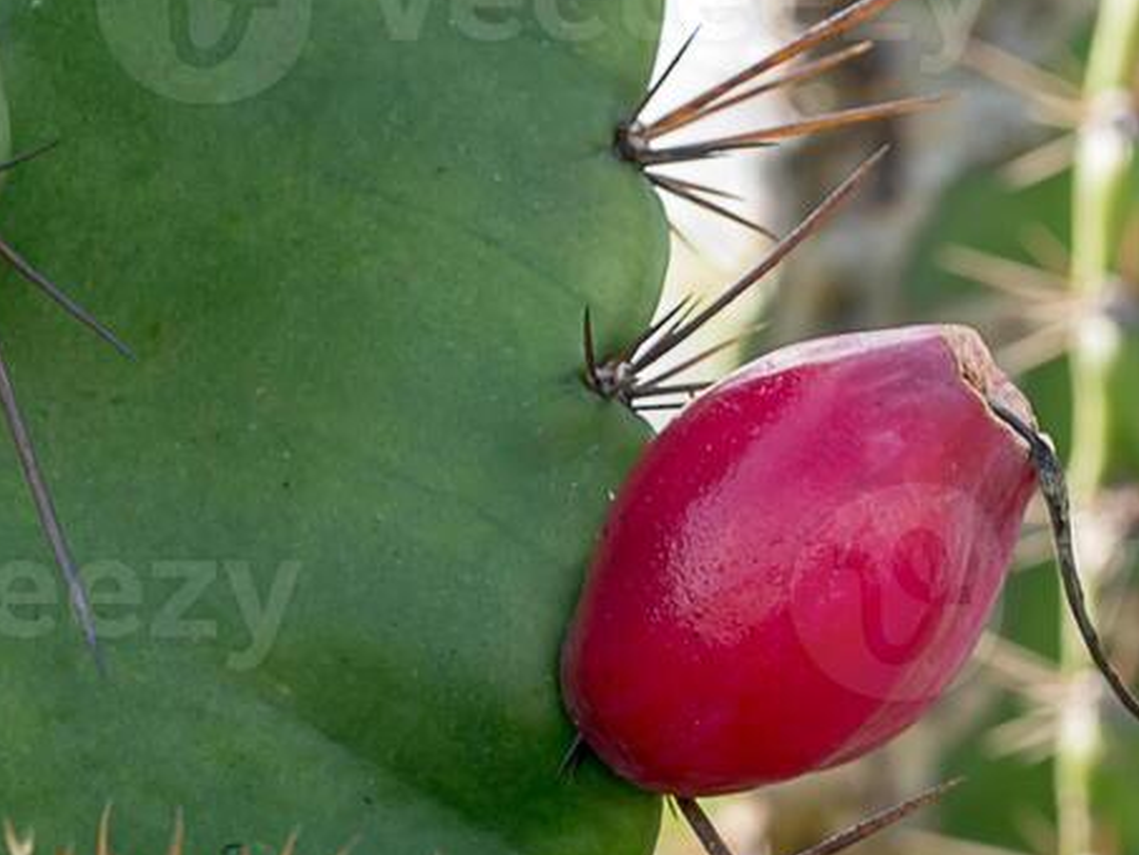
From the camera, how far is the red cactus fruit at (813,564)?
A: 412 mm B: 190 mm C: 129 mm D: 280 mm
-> A
